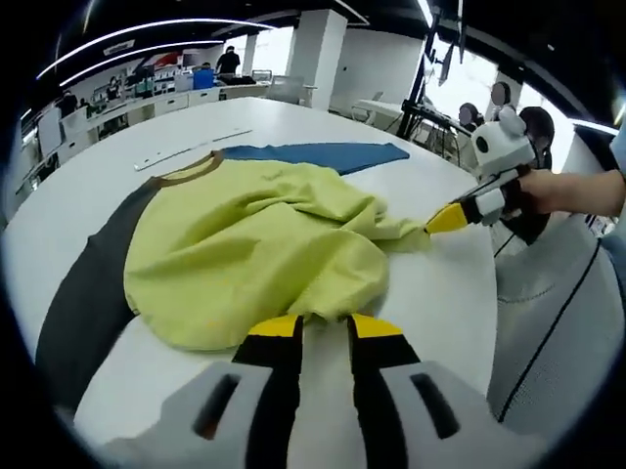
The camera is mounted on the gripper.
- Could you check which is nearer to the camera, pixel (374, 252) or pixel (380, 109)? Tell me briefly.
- In the depth comparison of pixel (374, 252) and pixel (380, 109), the closer one is pixel (374, 252).
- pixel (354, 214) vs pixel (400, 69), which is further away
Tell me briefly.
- In this photo, of pixel (354, 214) and pixel (400, 69), the more distant one is pixel (400, 69).
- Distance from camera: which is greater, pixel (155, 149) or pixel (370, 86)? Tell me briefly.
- Comparing pixel (155, 149) with pixel (370, 86), the object at greater depth is pixel (370, 86).
